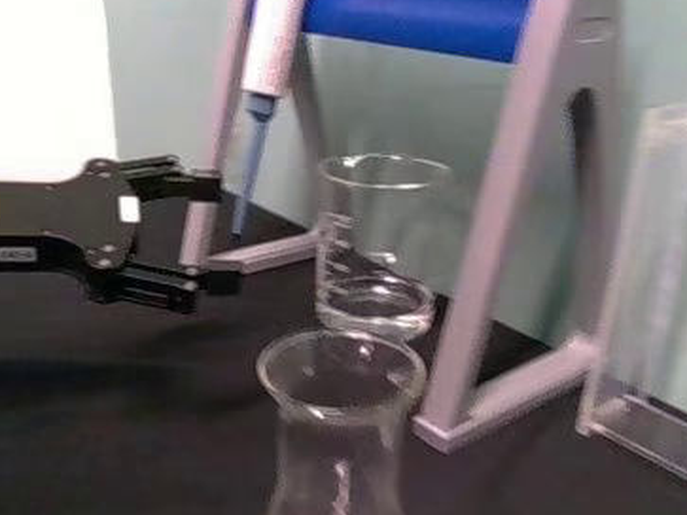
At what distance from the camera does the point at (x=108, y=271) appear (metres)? 0.35 metres
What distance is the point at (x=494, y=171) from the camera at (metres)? 0.39 metres
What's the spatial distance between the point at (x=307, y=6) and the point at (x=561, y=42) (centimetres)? 21 centimetres
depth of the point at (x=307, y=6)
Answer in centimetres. 52 centimetres
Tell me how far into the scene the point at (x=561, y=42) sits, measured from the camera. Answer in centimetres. 37 centimetres
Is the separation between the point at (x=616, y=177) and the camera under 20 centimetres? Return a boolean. False
